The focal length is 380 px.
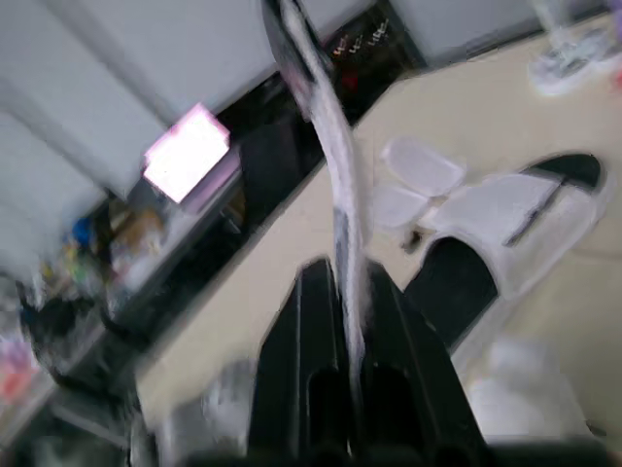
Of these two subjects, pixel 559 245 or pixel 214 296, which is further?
pixel 214 296

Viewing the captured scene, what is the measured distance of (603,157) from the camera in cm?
33.5

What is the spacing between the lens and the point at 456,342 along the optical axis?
0.934 ft

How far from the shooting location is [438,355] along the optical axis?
0.065 meters

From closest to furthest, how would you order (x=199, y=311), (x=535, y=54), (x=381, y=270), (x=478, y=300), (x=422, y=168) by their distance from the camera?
(x=381, y=270) < (x=478, y=300) < (x=422, y=168) < (x=535, y=54) < (x=199, y=311)

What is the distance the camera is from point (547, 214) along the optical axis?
0.900 ft

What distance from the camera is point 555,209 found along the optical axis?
277 millimetres

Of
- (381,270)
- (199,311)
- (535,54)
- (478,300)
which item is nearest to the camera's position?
(381,270)

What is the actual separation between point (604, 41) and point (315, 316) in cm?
54.0

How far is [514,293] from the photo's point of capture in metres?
0.292

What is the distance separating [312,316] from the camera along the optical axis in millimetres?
70

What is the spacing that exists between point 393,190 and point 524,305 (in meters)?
0.165

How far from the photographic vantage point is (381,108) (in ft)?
2.577

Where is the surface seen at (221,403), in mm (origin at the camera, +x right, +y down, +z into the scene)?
(-100, 183, 408)

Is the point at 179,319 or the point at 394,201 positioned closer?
the point at 394,201

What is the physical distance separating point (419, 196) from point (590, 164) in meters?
0.140

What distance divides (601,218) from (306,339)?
0.326 meters

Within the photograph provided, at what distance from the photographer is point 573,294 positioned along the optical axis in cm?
26.8

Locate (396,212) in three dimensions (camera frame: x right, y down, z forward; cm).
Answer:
(8.4, -2.1, 38.9)

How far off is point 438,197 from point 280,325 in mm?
313

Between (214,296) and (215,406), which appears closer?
(215,406)

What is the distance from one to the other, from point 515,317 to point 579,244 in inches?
3.06

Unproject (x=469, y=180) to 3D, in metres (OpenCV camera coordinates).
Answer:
(0.143, -0.049, 0.349)
